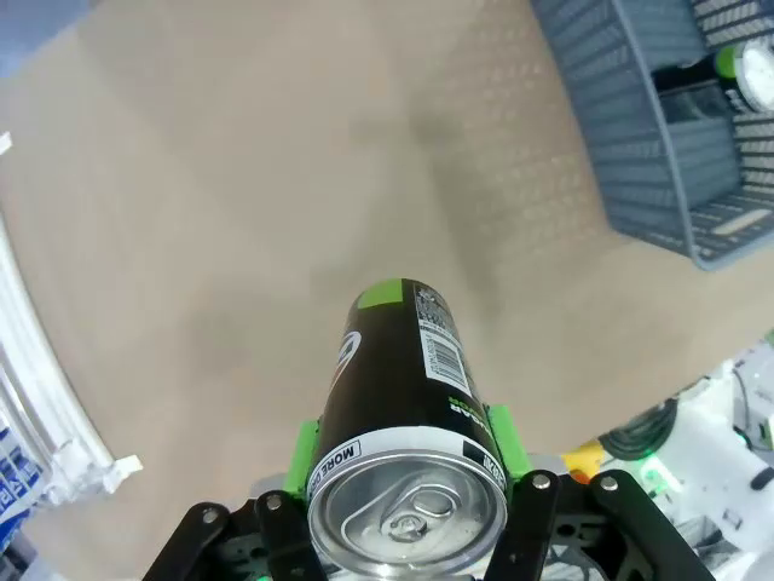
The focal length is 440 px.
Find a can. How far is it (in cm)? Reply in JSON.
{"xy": [406, 483], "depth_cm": 10.6}
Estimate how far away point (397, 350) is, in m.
0.150
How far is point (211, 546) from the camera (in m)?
0.090
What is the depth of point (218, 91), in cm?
31.1
